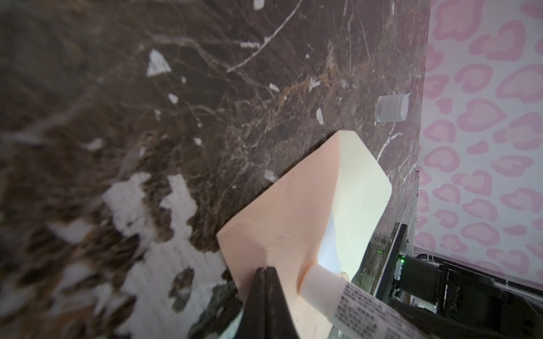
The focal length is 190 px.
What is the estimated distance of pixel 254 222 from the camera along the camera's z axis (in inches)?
3.53

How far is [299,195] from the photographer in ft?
0.366

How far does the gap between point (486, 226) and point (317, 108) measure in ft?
2.348

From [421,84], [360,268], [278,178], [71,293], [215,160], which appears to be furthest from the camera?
[421,84]

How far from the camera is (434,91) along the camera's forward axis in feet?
1.552

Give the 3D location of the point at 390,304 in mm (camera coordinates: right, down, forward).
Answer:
(70, 70, 104)

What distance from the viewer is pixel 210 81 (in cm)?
6.8

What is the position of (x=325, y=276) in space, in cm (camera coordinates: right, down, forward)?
(3.7, 6.1, 11.6)

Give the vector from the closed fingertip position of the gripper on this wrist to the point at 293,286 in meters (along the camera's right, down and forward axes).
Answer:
(0.019, 0.017, 0.024)

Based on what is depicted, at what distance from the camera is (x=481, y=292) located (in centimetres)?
26.4

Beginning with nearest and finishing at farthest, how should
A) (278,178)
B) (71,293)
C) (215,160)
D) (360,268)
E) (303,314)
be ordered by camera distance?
(71,293) < (215,160) < (278,178) < (303,314) < (360,268)

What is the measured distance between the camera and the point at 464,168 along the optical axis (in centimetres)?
49.6

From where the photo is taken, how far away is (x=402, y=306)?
100mm

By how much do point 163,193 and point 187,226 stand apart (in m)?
0.014

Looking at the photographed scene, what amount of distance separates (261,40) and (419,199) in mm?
719

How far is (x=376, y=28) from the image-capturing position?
17.8 centimetres

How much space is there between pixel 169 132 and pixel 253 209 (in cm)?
4.7

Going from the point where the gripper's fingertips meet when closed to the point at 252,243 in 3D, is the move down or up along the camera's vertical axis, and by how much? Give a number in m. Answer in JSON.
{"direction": "up", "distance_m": 0.018}

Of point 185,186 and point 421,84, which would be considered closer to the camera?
point 185,186

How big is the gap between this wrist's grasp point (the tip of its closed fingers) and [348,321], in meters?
0.050

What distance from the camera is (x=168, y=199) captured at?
62mm

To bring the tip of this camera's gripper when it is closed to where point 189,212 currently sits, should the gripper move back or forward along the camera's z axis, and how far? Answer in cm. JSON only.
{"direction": "back", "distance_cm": 2.7}

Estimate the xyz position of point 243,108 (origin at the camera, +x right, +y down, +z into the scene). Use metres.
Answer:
(-0.009, -0.024, 0.079)

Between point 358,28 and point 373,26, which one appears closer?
point 358,28

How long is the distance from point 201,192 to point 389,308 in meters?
0.112

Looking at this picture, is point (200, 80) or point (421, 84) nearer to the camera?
point (200, 80)

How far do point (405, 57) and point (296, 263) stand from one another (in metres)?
0.315
